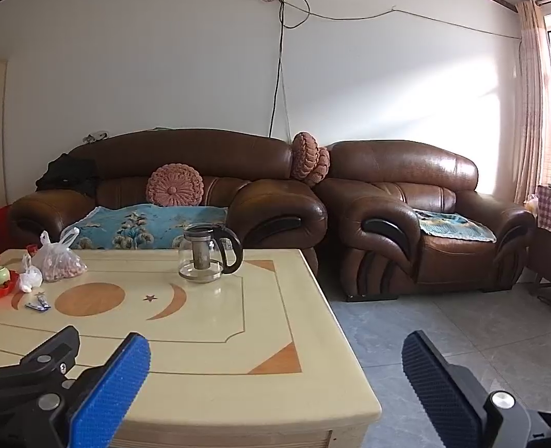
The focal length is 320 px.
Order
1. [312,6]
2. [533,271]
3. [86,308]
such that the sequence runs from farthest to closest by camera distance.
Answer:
1. [312,6]
2. [533,271]
3. [86,308]

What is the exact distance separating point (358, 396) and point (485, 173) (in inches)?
112.82

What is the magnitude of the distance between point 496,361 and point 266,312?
1.205 metres

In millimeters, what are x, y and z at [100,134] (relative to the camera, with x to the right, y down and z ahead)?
(-1311, -690, 2064)

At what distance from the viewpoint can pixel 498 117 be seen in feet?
7.844

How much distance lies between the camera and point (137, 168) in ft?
6.450

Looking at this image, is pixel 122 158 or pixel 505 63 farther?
pixel 505 63

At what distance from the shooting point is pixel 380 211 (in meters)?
1.566

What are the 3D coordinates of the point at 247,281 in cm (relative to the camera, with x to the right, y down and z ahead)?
(-7.8, 16.1, 88.5)

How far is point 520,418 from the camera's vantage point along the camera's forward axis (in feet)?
0.211

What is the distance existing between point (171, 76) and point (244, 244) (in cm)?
150.1

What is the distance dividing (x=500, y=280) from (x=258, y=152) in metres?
1.889

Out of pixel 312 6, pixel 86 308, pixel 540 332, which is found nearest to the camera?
pixel 86 308

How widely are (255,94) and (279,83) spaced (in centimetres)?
20.1

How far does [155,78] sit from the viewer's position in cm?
211.7

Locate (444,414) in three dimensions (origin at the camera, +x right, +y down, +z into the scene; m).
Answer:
(0.065, 0.071, 0.092)

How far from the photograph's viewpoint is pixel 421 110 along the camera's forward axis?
7.676 feet

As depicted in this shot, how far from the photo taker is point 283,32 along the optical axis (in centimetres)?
212.0

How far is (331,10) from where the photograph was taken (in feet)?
6.874

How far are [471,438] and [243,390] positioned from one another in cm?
46.4

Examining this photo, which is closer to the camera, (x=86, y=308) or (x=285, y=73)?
(x=86, y=308)

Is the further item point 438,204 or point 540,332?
point 438,204

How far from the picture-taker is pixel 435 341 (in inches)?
51.87
